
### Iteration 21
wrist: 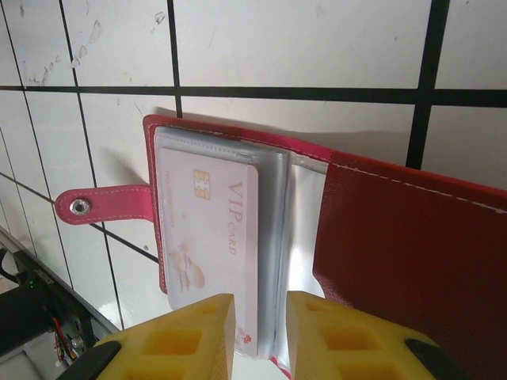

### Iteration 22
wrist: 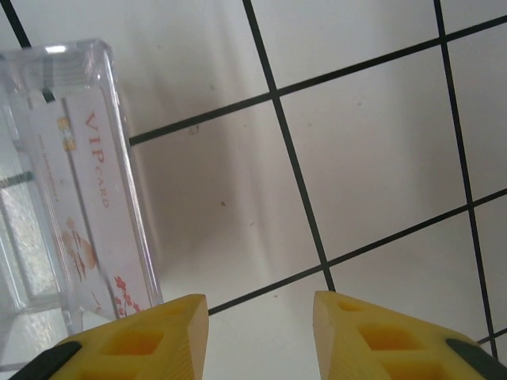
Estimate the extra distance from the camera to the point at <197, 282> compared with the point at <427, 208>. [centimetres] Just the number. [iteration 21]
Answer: 6.8
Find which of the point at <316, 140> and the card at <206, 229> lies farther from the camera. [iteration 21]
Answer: card at <206, 229>
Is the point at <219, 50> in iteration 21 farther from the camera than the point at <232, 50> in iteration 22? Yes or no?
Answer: no
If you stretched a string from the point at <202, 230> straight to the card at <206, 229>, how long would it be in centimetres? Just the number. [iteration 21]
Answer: 0.3
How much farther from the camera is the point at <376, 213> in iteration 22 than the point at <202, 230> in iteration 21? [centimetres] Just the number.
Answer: 4.9
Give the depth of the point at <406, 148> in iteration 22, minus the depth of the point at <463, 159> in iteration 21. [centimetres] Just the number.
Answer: 9.9
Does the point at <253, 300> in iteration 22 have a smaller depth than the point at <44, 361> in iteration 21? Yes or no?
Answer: yes
